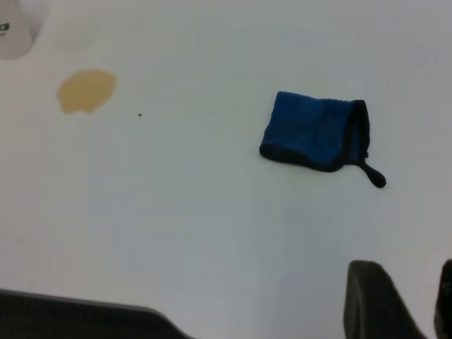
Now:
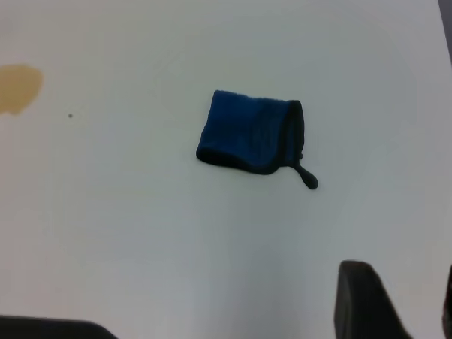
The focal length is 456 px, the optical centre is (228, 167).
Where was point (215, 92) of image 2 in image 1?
[278, 93]
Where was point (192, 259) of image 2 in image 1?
[254, 251]
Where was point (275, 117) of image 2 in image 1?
[339, 117]
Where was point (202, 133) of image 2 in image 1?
[265, 131]
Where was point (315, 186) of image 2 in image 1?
[383, 185]
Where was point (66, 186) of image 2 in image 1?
[133, 177]
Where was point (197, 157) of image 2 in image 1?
[261, 154]
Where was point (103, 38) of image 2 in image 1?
[172, 47]
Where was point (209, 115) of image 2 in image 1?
[272, 115]
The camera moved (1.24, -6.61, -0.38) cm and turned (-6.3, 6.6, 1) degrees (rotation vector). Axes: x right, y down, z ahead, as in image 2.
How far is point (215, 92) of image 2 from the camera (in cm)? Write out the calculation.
Same point in image 1: (278, 93)
Lens distortion: small
With the camera's turn undone = (278, 93) rotated by (6.3, -6.6, -1) degrees = (224, 41)
Parallax in y = 41 − 92 = -51 px
Pixels from centre = 41 − 167 = -126 px
Depth = (focal length × move down − pixels from centre × move ahead) ÷ parallax = (456 × (-6.61) − (-126) × (-0.38)) ÷ (-51) = (-3014.16 − 47.88) ÷ (-51) = -3062.04 ÷ (-51) = 60.0 cm
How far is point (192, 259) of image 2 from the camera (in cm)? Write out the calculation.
Same point in image 1: (254, 251)
Lens distortion: small
With the camera's turn undone = (254, 251) rotated by (6.3, -6.6, -1) degrees = (202, 200)
Parallax in y = 200 − 259 = -59 px
Pixels from centre = 200 − 167 = 33 px
Depth = (focal length × move down − pixels from centre × move ahead) ÷ parallax = (456 × (-6.61) − 33 × (-0.38)) ÷ (-59) = (-3014.16 − (-12.54)) ÷ (-59) = -3001.62 ÷ (-59) = 50.9 cm
